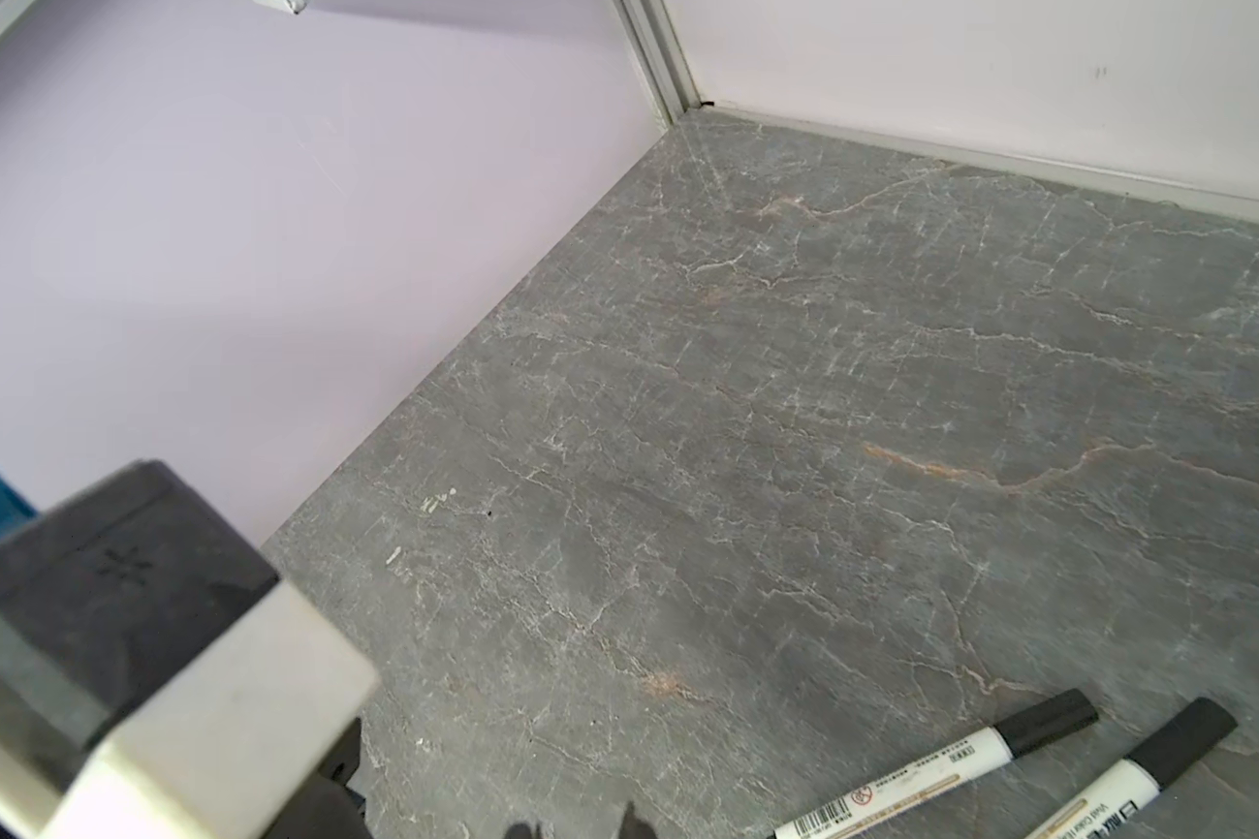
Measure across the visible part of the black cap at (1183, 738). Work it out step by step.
Real size ≈ 3.4 cm
Endpoints: (1146, 772), (1220, 706)
Size in the image = sqrt((1220 - 1146)^2 + (772 - 706)^2) = 99 px
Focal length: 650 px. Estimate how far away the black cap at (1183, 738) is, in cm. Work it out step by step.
Distance from the camera = focal length * real size / size in the image = 650 * 3.4 / 99 = 22.3 cm
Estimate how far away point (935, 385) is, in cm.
36.4
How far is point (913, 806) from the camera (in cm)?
26.8
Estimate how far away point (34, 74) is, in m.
0.457
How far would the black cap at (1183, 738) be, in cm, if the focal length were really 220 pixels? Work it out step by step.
Distance from the camera = focal length * real size / size in the image = 220 * 3.4 / 99 = 7.6 cm
